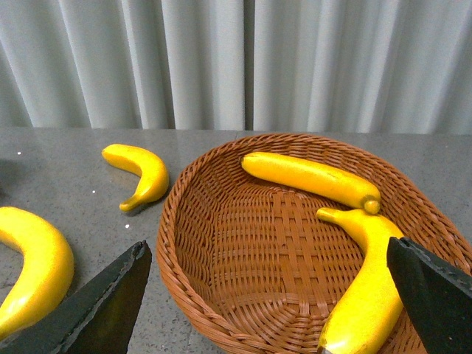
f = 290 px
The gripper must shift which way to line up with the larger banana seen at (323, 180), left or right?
right
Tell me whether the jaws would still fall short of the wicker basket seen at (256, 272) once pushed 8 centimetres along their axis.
yes
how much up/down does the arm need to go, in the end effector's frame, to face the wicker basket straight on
14.6 centimetres down
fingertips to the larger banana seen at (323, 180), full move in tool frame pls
9.8 centimetres right, 11.1 centimetres down, 23.8 centimetres forward
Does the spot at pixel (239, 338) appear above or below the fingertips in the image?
below
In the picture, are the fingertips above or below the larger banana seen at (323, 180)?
below
